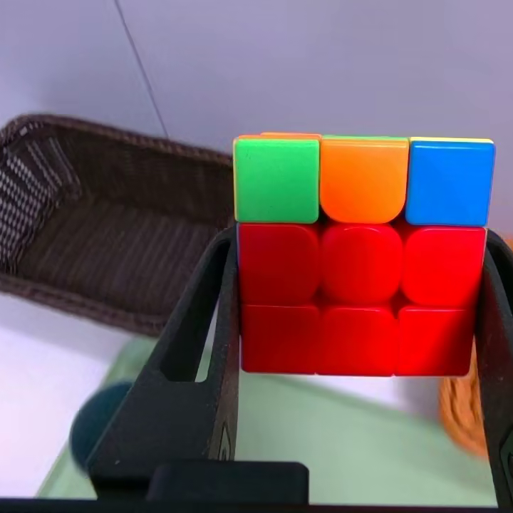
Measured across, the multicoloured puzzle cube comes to 6.0 centimeters.
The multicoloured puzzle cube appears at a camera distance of 11.5 centimeters.
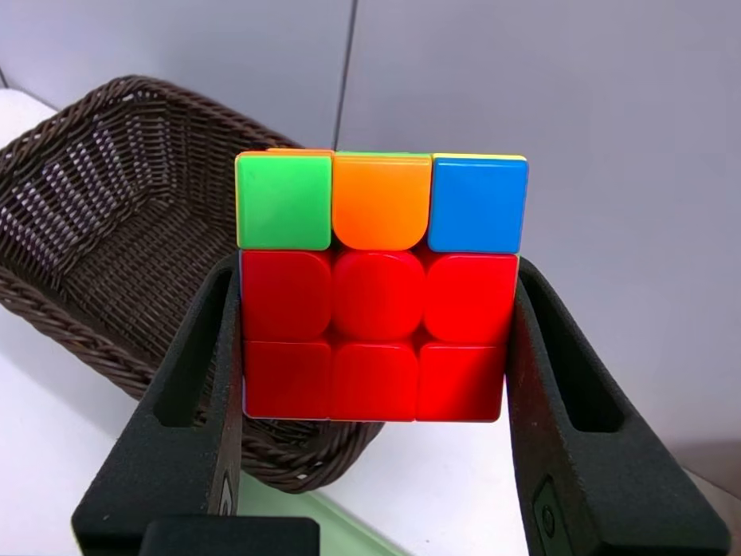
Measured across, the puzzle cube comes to 6.0 centimeters.
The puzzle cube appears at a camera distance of 11.5 centimeters.
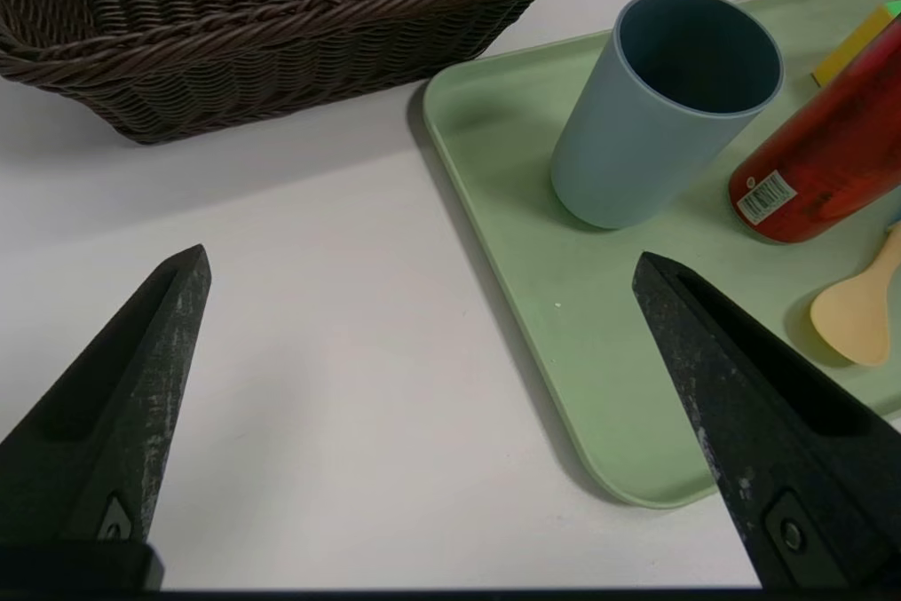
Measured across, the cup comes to 6.9 centimeters.
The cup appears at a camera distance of 22.6 centimeters.
